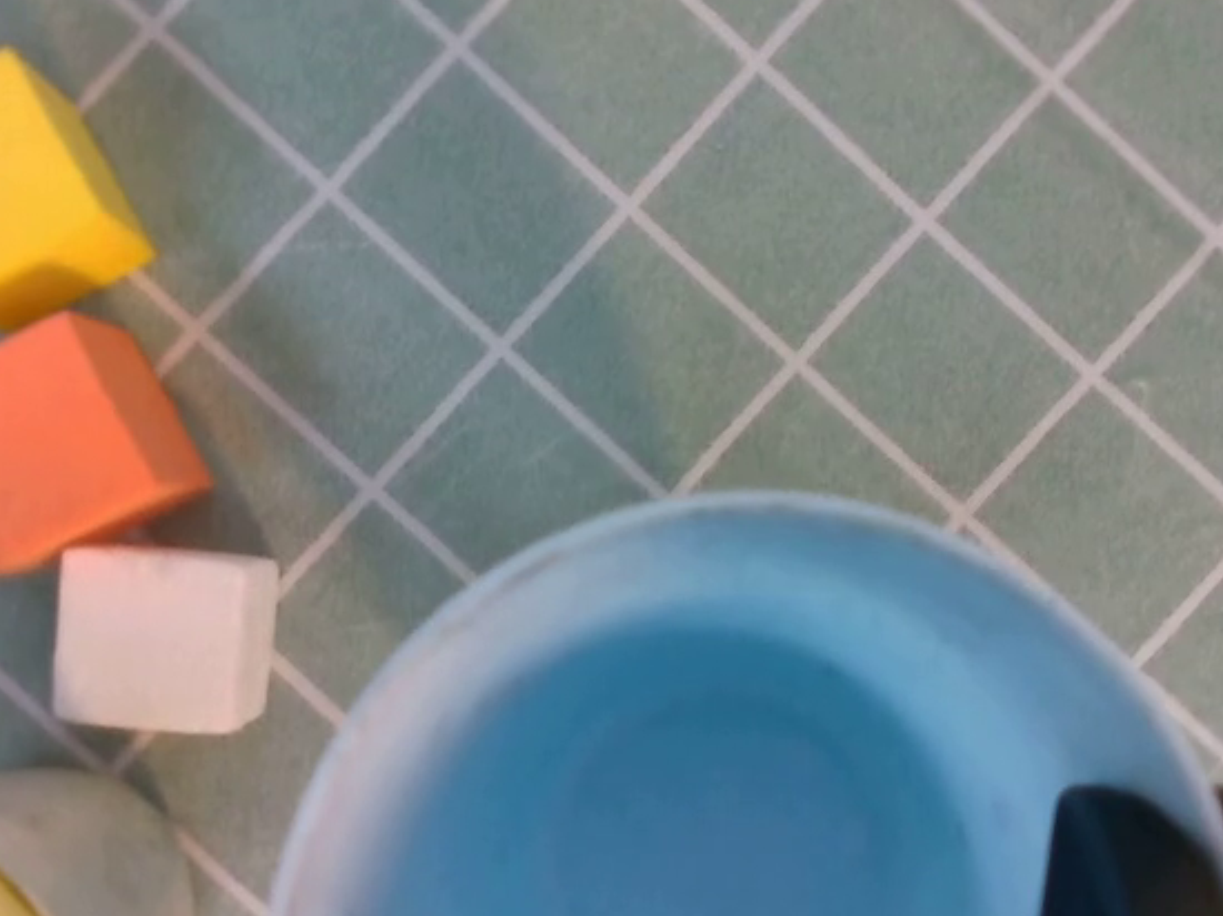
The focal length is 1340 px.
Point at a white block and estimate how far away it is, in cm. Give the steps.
Pixel: (161, 639)
Endpoints: (57, 634), (272, 647)
Apparent span = sqrt((272 - 57)**2 + (647 - 634)**2) = 215 px
True span ~ 4.0 cm
Depth = focal length * true span / apparent span = 1340 * 4.0 / 215 = 24.9 cm
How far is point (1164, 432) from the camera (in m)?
0.281
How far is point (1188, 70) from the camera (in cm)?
28.1
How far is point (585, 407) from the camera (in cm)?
27.8
